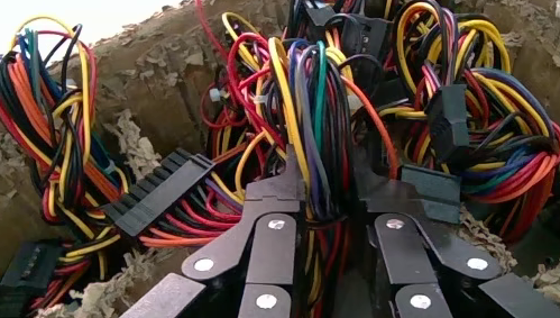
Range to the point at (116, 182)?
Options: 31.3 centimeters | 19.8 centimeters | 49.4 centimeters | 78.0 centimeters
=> 19.8 centimeters
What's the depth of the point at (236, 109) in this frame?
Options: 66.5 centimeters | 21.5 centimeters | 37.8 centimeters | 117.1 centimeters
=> 21.5 centimeters
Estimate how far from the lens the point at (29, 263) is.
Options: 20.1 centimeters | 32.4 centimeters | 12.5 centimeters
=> 20.1 centimeters
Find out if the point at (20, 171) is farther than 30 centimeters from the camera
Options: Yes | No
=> No
